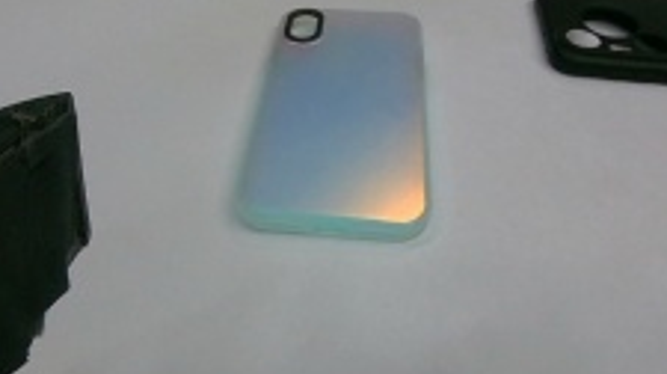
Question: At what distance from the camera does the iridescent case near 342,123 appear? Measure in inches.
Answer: Around 10.9 in.

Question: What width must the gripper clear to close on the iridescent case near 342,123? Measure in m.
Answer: 0.074 m wide.

